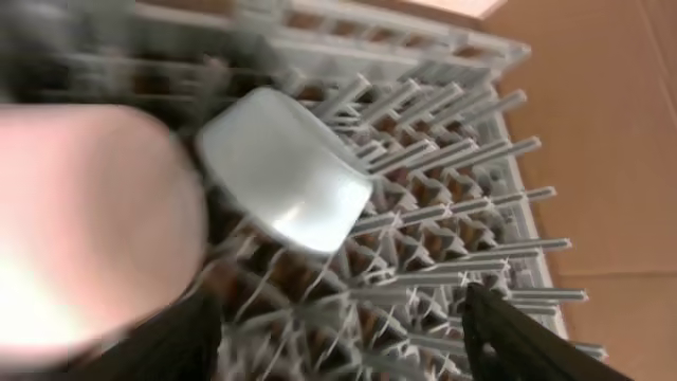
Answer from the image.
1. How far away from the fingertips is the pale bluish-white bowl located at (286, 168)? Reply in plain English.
Close to 11.3 centimeters.
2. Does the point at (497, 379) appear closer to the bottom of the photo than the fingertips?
Yes.
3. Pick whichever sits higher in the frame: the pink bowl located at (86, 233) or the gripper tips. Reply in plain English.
In the frame, the pink bowl located at (86, 233) appears higher than the gripper tips.
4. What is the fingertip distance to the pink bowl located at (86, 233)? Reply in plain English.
Looks like 10.0 centimeters.
